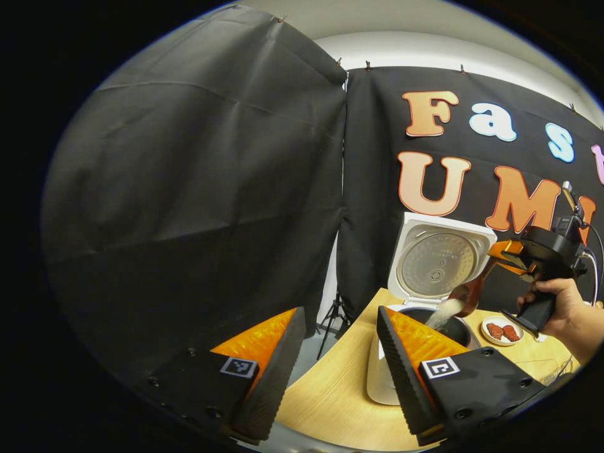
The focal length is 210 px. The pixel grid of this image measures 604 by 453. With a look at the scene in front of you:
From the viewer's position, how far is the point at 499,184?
50.1 centimetres

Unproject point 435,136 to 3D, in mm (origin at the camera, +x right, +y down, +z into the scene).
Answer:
(578, -476, 674)

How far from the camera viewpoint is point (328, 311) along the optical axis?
1.239 m

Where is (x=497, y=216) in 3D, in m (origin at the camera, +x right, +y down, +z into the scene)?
(0.776, -0.050, 0.525)

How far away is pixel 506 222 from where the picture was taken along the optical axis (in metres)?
0.494

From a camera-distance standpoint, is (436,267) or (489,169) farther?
(489,169)

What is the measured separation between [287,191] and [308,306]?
0.733 meters

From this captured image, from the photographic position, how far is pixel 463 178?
618 mm

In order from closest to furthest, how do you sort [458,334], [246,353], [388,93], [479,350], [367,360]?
[479,350]
[246,353]
[458,334]
[367,360]
[388,93]

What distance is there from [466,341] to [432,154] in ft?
2.722

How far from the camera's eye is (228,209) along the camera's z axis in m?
0.508

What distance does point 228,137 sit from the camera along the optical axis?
1.497ft

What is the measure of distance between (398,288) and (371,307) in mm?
283

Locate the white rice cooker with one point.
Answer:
(380, 371)

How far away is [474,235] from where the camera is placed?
318 millimetres

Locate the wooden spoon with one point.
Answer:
[472,292]

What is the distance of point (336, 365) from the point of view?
0.373 meters

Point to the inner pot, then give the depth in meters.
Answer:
(456, 326), 0.320 meters

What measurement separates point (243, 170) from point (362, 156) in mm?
663

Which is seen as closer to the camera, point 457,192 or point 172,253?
point 172,253
